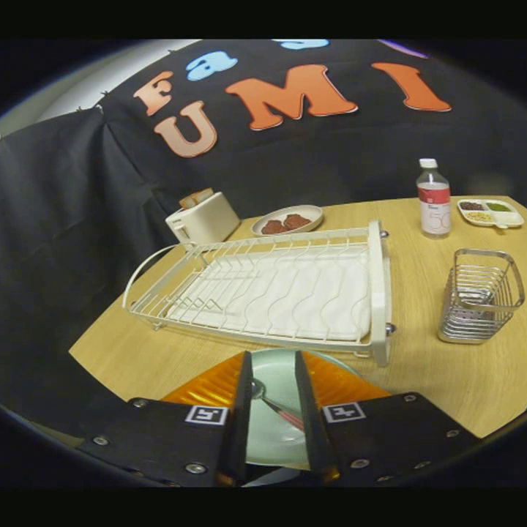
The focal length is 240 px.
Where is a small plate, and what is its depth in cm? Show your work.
Pixel: (306, 211)
Endpoints: (253, 225), (323, 215)
Span in the image = √((323 - 253)² + (225 - 215)²) = 71 px
Actual span ≈ 19.6 cm
Depth = focal length × actual span / span in the image = 240 × 19.6 / 71 = 66.3 cm
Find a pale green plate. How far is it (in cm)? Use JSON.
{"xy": [274, 440], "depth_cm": 18.6}
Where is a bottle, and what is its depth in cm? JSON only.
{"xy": [433, 185], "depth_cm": 30.3}
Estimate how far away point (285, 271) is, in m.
0.44
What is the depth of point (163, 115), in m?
0.69
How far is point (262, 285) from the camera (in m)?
0.44
